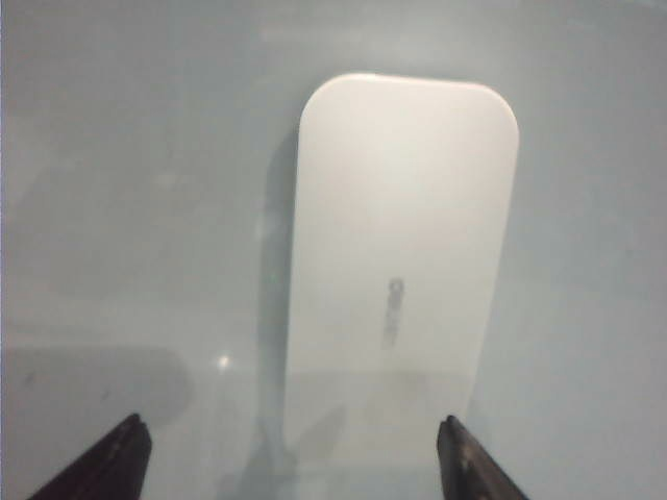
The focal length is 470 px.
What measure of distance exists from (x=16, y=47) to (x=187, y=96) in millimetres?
50

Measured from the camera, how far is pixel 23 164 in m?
0.15

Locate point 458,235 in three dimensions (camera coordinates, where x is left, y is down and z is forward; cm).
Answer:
(-3.6, -0.4, 14.6)

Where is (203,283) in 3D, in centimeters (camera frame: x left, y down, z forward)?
(4.7, 1.2, 16.5)

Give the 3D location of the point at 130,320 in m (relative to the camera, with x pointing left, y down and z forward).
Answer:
(0.073, 0.025, 0.167)

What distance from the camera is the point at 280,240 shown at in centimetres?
16.3

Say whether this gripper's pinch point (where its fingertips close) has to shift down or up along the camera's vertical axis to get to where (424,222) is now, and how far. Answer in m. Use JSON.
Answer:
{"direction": "up", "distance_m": 0.045}

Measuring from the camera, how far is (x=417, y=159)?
136 mm

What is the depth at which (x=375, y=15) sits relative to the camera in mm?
144

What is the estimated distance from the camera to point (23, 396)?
0.565ft

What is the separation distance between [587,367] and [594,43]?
0.394 ft

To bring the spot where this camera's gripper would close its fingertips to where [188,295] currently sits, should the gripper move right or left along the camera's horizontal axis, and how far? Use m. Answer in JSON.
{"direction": "left", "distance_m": 0.044}

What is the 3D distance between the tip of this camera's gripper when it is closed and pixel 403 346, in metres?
0.07

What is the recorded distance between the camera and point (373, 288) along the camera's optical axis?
0.15 meters

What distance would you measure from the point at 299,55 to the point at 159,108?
0.05m

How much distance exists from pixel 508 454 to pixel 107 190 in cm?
18.5

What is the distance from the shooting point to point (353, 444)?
16.9 cm

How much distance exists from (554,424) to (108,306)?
18.0 centimetres

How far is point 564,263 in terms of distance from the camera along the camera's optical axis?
6.86 inches

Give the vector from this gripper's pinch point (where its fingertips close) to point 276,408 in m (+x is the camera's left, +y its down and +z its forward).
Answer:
(0.015, 0.025, 0.087)

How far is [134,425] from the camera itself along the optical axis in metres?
0.10

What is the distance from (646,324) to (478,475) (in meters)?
0.14

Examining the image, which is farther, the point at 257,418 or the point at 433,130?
the point at 257,418
